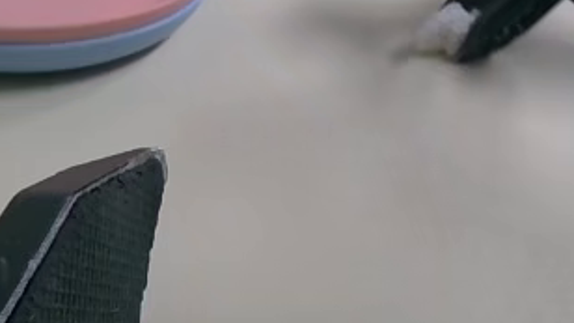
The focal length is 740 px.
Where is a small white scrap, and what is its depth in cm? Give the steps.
Location: (442, 34)
Edge pixels: (431, 54), (456, 4)
Span in the image = sqrt((456 - 431)^2 + (54 - 4)^2) = 56 px
True span: about 3.1 cm
Distance = focal length * true span / span in the image = 740 * 3.1 / 56 = 41.0 cm
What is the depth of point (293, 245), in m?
0.266
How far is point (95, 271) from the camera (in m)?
0.078
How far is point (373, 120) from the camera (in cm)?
34.3
